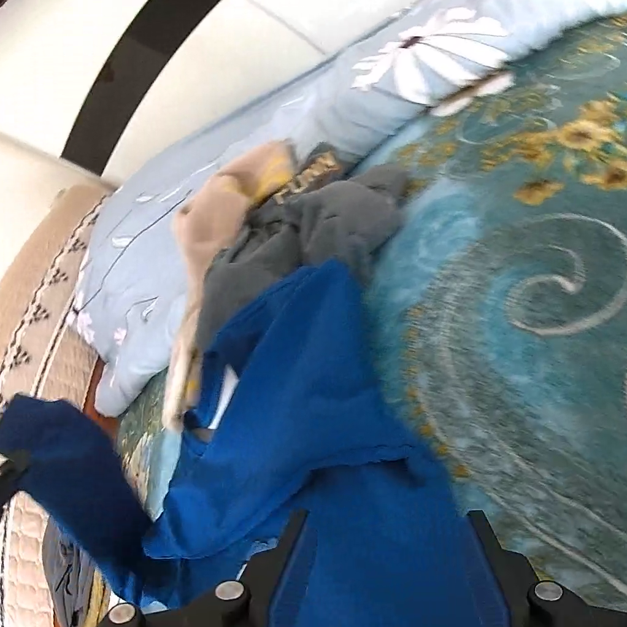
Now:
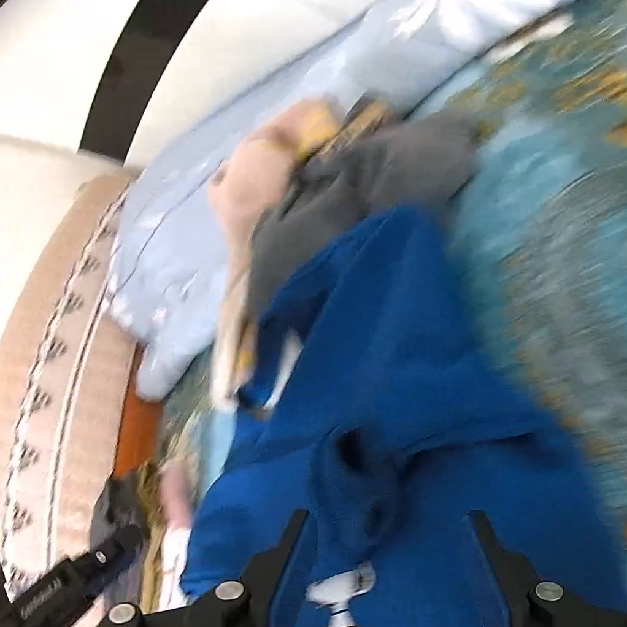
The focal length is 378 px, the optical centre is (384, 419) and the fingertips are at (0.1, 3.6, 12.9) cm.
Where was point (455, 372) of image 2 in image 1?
[351, 406]
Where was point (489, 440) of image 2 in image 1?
[371, 463]
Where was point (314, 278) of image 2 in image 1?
[251, 320]
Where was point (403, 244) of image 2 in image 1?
[323, 297]
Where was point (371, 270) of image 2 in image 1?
[297, 317]
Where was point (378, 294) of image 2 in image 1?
[301, 337]
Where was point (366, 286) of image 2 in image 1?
[292, 329]
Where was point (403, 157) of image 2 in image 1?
[339, 212]
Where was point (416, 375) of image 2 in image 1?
[321, 408]
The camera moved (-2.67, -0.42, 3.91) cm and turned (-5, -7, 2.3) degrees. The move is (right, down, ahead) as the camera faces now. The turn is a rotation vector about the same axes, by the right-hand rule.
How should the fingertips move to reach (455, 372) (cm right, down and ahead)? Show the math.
Same point in image 1: (351, 406)
Lens distortion: small
With the camera's turn undone = (351, 406) rotated by (5, 7, -2.3) degrees = (396, 373)
Disparity in x = 396 − 455 = -59 px
Pixels from centre = 396 − 384 = 12 px
Depth = (focal length × move right − pixels from centre × move ahead) ÷ disparity = (378 × (-2.67) − 12 × 3.91) ÷ (-59) = (-1009.26 − 46.92) ÷ (-59) = -1056.18 ÷ (-59) = 17.9 cm
Right of the camera = (x − centre x) × depth ÷ focal length = (455 − 384) × 17.9 ÷ 378 = 3.4 cm
Down from the camera = (y − centre y) × depth ÷ focal length = (372 − 419) × 17.9 ÷ 378 = -2.2 cm
From the fingertips = (right, down, depth) − fingertips = (3.4, -2.2, 17.9) − (0.1, 3.6, 12.9) = (3.3, -5.8, 5.0) cm
Between the fingers? no
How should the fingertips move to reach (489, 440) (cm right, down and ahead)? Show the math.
Same point in image 1: (371, 463)
Lens distortion: small
With the camera's turn undone = (371, 463) rotated by (5, 7, -2.3) degrees = (418, 429)
Disparity in x = 418 − 489 = -71 px
Pixels from centre = 418 − 384 = 34 px
Depth = (focal length × move right − pixels from centre × move ahead) ÷ disparity = (378 × (-2.67) − 34 × 3.91) ÷ (-71) = (-1009.26 − 132.94) ÷ (-71) = -1142.2 ÷ (-71) = 16.1 cm
Right of the camera = (x − centre x) × depth ÷ focal length = (489 − 384) × 16.1 ÷ 378 = 4.5 cm
Down from the camera = (y − centre y) × depth ÷ focal length = (440 − 419) × 16.1 ÷ 378 = 0.9 cm
From the fingertips = (right, down, depth) − fingertips = (4.5, 0.9, 16.1) − (0.1, 3.6, 12.9) = (4.4, -2.7, 3.2) cm
Between the fingers? no
